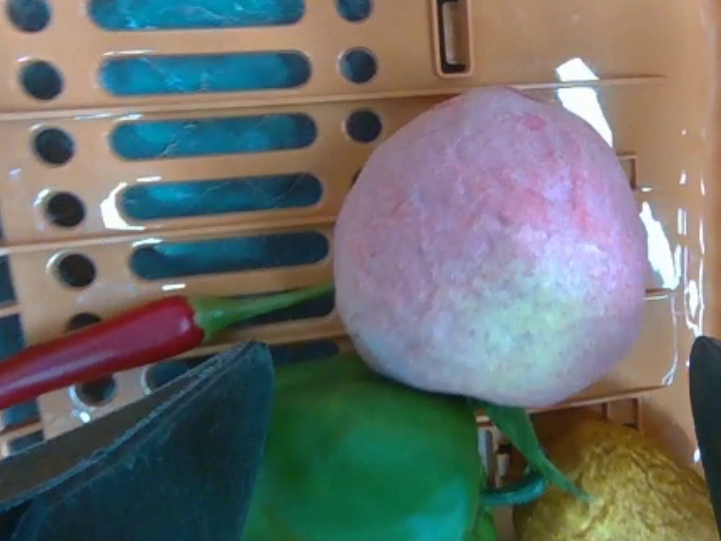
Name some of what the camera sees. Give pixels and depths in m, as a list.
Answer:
- pinkish peach (490,245): 0.133 m
- thin red chilli (55,367): 0.190 m
- green bell pepper (362,520): 0.147 m

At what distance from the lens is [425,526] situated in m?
0.146

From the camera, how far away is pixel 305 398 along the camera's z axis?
160mm

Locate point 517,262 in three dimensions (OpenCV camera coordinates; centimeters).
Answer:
(2.9, -0.2, 13.2)

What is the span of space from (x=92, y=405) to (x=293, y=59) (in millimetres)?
106

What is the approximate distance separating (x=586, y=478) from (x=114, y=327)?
12.7 centimetres

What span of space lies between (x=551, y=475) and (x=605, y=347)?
47 millimetres

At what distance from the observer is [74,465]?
9.1cm

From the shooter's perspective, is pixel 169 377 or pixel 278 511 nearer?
pixel 278 511

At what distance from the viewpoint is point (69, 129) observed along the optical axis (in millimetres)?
191

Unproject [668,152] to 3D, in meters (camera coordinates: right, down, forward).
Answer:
(0.091, -0.035, 0.200)

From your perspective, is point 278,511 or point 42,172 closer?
point 278,511

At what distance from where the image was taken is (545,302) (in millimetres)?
133

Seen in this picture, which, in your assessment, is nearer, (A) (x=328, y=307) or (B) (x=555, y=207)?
(B) (x=555, y=207)

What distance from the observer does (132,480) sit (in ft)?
0.316

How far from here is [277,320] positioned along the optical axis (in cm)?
20.5

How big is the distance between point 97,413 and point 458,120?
0.125 metres

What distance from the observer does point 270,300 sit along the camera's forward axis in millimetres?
200
